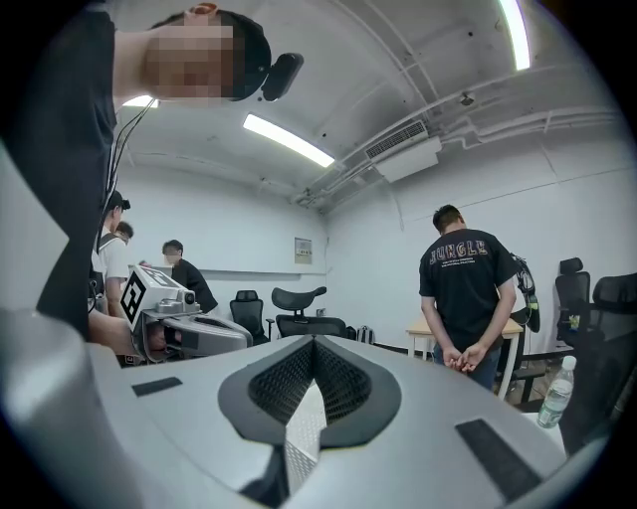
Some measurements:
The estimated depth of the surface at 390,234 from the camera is 2.48 m.
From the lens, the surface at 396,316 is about 2.29 m away.
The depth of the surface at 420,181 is 2.07 m.
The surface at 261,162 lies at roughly 2.25 m from the camera.
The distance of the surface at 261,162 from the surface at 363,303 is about 3.20 m.
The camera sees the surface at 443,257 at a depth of 0.64 m.
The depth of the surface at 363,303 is 2.80 m.
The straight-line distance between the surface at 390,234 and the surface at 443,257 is 2.00 m.
